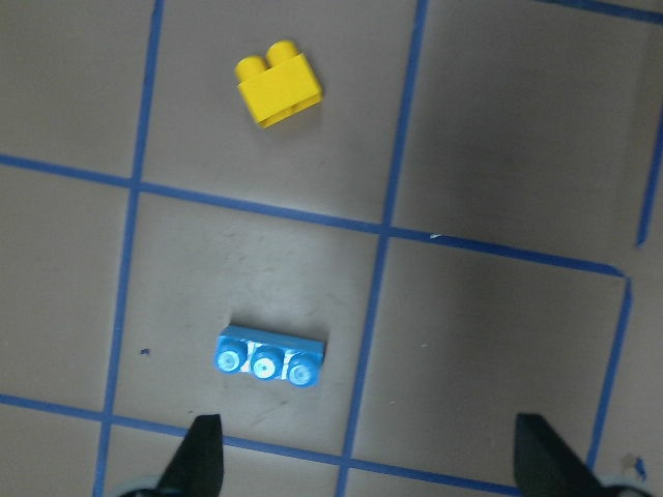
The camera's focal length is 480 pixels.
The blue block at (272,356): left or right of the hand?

Left, as far as I can tell.

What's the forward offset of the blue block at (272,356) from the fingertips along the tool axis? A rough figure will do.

The blue block at (272,356): 26 centimetres.

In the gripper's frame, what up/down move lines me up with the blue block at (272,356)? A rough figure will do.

You'd move 6 centimetres down.

